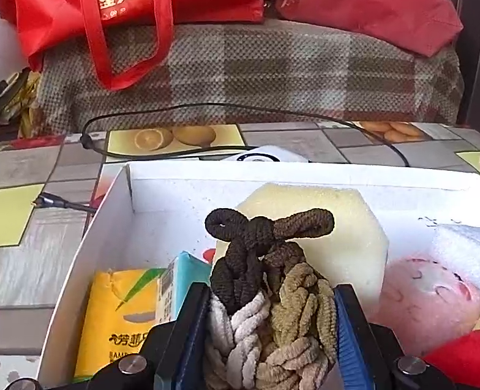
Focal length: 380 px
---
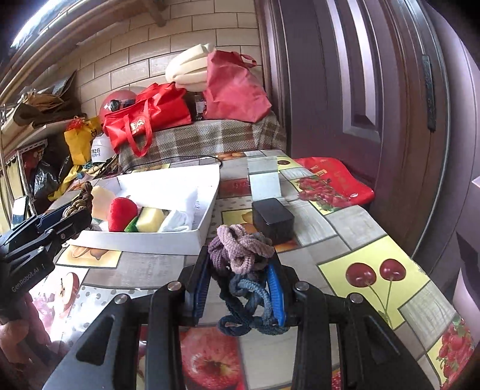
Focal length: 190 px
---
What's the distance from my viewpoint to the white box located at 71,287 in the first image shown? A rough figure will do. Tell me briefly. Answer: About 6 in.
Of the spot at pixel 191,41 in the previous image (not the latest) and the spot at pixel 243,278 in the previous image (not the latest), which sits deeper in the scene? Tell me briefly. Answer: It would be the spot at pixel 191,41 in the previous image (not the latest).
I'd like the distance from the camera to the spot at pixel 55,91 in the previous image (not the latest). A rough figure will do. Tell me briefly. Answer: Around 20 in.
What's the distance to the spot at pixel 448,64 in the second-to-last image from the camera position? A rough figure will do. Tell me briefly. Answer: Roughly 22 in.
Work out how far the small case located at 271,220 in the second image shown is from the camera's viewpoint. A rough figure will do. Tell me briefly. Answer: Roughly 8 in.
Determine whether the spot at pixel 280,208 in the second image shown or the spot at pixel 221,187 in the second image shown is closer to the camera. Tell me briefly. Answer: The nearer one is the spot at pixel 280,208 in the second image shown.
